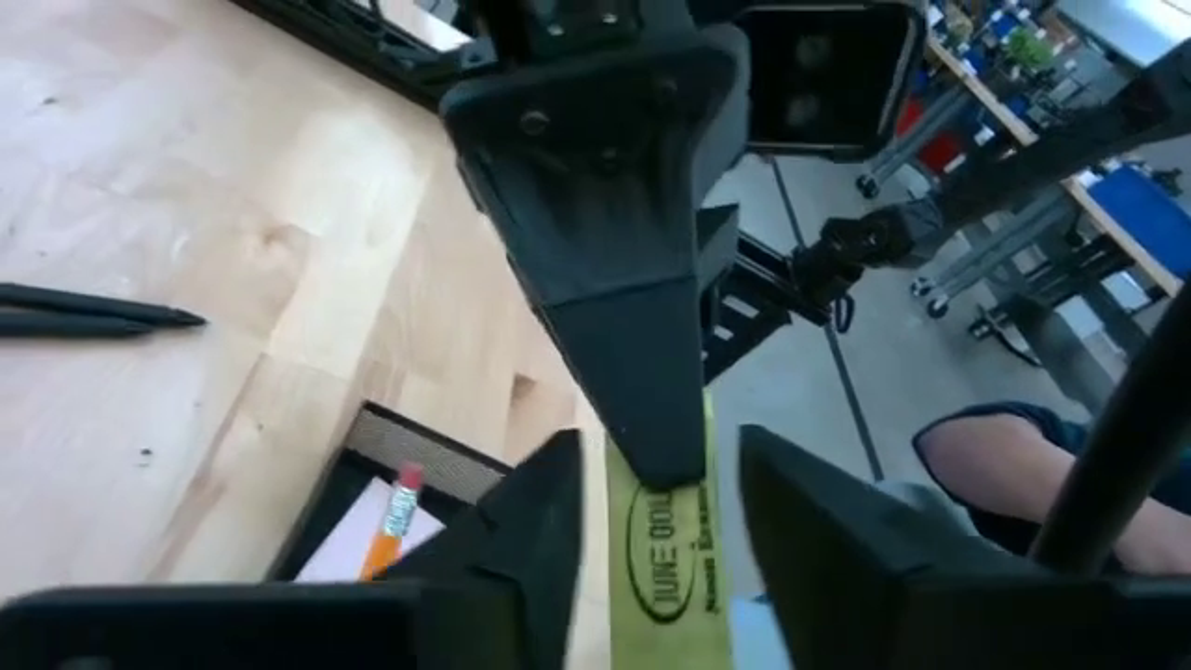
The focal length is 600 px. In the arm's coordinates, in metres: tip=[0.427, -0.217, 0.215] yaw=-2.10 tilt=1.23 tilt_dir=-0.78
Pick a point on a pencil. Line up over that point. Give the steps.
Pencil: pixel (393, 522)
Where the gripper would land: (656, 445)
Offset right in the picture ≈ -0.021 m
Offset up in the picture ≈ 0.018 m (measured in the arm's xy plane; from this camera angle, the point appears below the landing spot)
Picture right, in the arm's axes = (cos(yaw), sin(yaw)) = (cos(-2.10), sin(-2.10)) = (-0.505, -0.863)
Picture up, in the arm's axes = (-sin(yaw), cos(yaw)) = (0.863, -0.505)
Move = offset right × picture right + offset up × picture up = -0.021 × (-0.505, -0.863) + 0.018 × (0.863, -0.505) = (0.026, 0.009) m
New position = tip + move = (0.427, -0.217) + (0.026, 0.009) = (0.453, -0.208) m
Length of the move = √(0.026² + 0.009²) = 0.028 m
Lined up before the move (within 0.02 m)? 0.028 ≥ 0.02, so no
